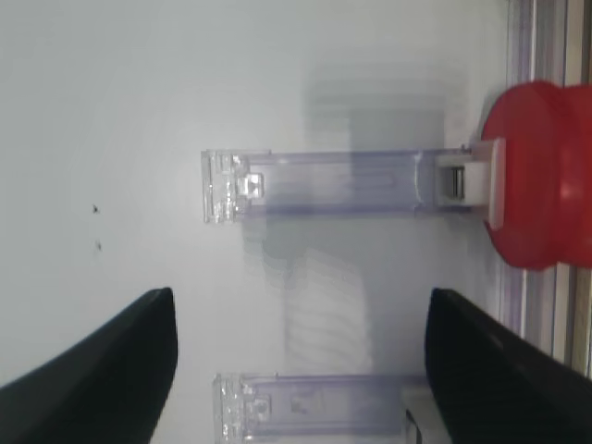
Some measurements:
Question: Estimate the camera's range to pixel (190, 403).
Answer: About 27.0 cm

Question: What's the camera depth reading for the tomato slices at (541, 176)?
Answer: About 18.0 cm

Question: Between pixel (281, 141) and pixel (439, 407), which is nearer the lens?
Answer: Pixel (439, 407)

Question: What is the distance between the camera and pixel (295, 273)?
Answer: About 26.0 cm

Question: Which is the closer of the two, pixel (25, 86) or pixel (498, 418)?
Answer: Pixel (498, 418)

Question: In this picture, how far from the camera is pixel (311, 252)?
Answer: About 25.9 cm

